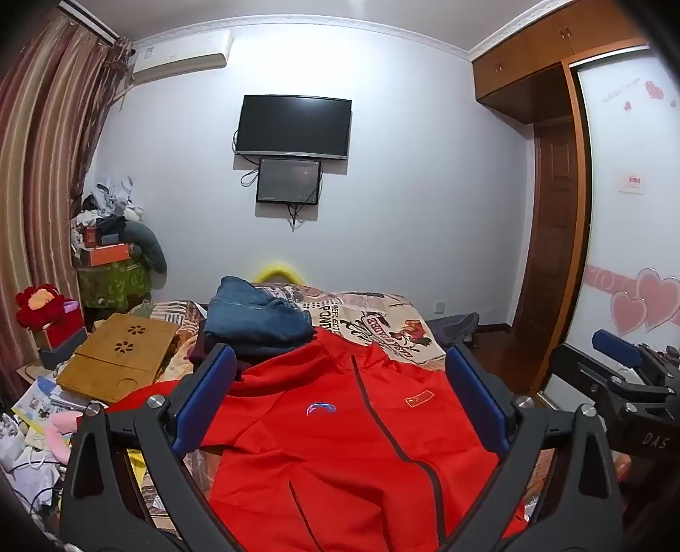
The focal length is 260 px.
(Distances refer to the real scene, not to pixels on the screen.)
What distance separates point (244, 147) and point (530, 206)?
2.406 metres

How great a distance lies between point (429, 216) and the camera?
181.2 cm

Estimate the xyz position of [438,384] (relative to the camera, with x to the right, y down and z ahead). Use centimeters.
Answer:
(23.2, 26.2, 54.9)

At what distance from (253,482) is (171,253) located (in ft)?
5.820

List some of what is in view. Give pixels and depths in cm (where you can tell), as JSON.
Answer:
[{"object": "wooden lap tray", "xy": [123, 361]}, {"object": "wardrobe", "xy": [629, 212]}, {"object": "red zip-up jacket", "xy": [340, 446], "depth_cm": 35.4}, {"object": "patterned bedsheet", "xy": [382, 322], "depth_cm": 96.7}]

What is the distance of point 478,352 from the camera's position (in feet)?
5.824

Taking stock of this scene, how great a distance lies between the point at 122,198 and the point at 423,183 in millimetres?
2230

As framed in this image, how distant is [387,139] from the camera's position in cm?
163.4

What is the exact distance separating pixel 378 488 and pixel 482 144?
2.307 m

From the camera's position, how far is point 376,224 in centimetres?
177.1

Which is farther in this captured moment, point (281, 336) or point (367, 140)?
point (367, 140)

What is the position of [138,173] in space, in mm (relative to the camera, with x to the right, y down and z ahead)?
(-1501, -748, 1395)

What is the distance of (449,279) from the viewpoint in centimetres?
196.5

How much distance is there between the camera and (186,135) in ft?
4.613

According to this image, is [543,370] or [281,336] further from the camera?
[543,370]

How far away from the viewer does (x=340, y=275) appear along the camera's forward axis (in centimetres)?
182.0

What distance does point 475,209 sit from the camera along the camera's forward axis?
6.087 feet

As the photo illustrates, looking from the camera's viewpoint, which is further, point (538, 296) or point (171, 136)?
point (538, 296)
